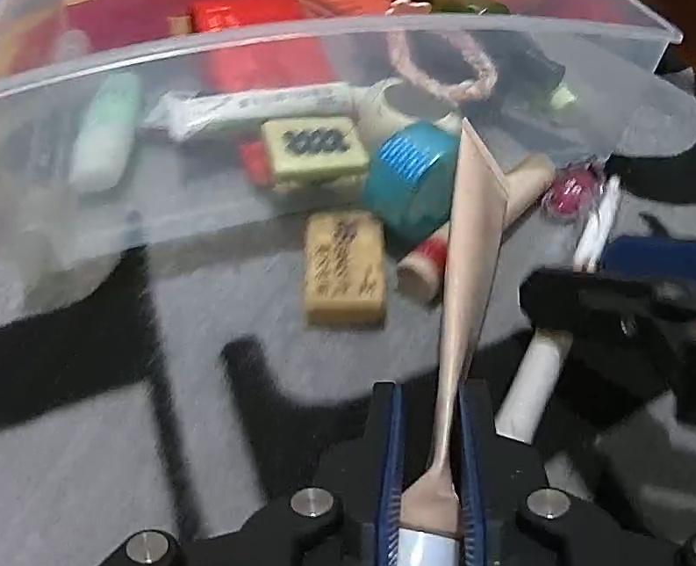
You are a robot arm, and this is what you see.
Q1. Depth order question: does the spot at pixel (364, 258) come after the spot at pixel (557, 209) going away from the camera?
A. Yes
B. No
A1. B

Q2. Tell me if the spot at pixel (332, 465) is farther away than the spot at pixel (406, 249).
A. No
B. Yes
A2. A

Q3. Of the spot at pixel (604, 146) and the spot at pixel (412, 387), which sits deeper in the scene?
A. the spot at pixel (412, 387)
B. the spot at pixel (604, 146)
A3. B

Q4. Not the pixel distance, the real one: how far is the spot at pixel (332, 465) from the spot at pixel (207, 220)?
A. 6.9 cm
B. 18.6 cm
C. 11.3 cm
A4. C

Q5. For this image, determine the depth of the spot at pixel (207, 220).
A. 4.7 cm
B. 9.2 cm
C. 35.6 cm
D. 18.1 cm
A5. D

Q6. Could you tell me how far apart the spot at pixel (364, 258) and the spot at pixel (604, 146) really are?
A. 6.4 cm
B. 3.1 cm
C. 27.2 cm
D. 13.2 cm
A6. D

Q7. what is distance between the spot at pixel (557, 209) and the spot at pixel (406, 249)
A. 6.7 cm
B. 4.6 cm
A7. A

